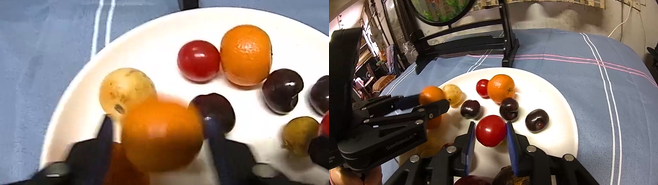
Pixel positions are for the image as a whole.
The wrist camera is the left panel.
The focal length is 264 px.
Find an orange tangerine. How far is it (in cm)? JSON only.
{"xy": [162, 137], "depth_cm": 9.9}
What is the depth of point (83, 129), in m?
0.161
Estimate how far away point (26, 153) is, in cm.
16.4
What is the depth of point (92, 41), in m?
0.242
